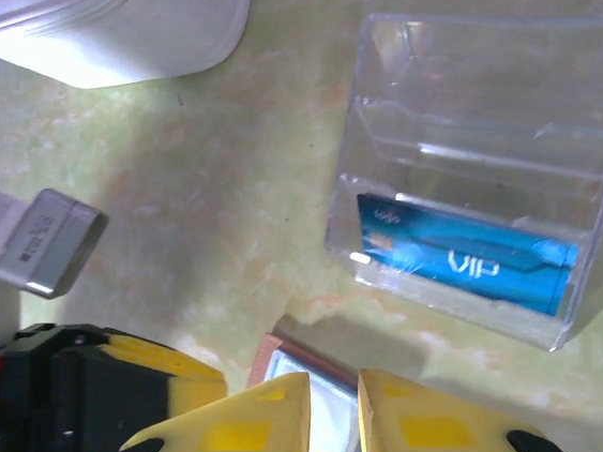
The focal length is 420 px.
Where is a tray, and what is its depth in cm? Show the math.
Location: (495, 88)
Edges: (425, 305), (518, 21)
Apparent size = sqrt((518 - 425)^2 + (305 - 21)^2) = 299 px
Physical size ≈ 14.7 cm
Depth = focal length * physical size / apparent size = 420 * 14.7 / 299 = 20.6 cm
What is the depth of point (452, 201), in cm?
21.1
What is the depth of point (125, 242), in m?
0.332
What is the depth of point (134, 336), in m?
0.227
